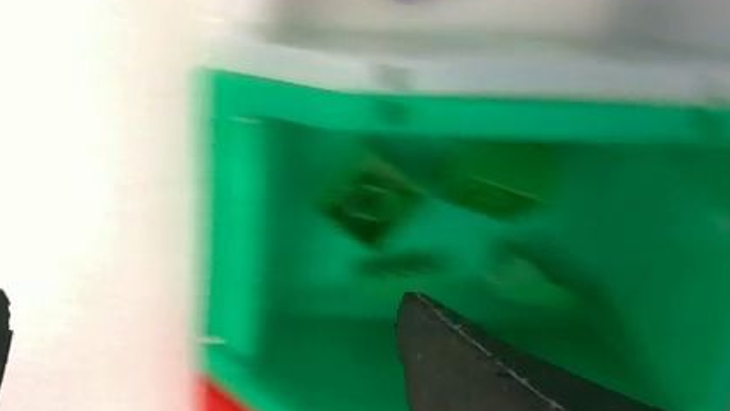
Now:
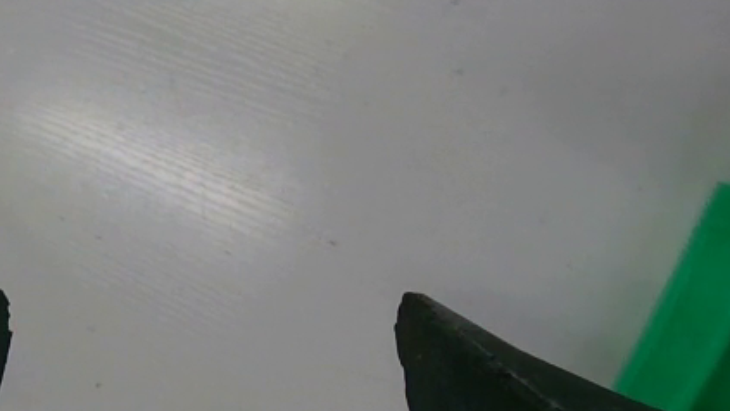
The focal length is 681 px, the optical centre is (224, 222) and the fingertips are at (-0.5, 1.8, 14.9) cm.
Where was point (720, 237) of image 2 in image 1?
[232, 127]
